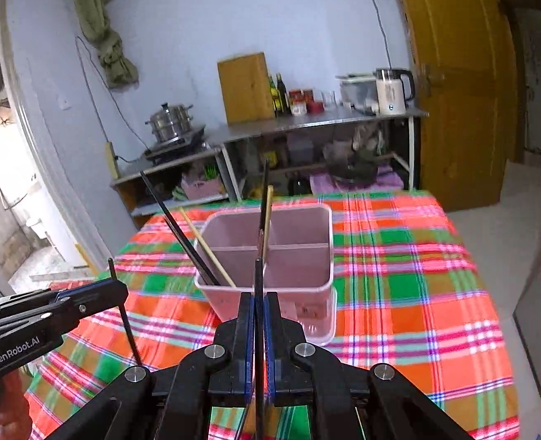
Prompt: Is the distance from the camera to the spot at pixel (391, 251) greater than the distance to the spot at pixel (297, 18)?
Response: no

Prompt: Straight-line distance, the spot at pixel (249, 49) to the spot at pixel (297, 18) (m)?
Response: roughly 0.38 m

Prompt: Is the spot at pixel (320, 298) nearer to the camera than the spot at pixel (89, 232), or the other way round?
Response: the spot at pixel (320, 298)

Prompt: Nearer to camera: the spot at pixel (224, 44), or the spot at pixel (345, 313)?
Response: the spot at pixel (345, 313)

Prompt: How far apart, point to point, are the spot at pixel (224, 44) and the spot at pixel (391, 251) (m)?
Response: roughly 1.61 m

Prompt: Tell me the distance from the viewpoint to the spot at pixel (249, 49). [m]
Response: roughly 1.37 m

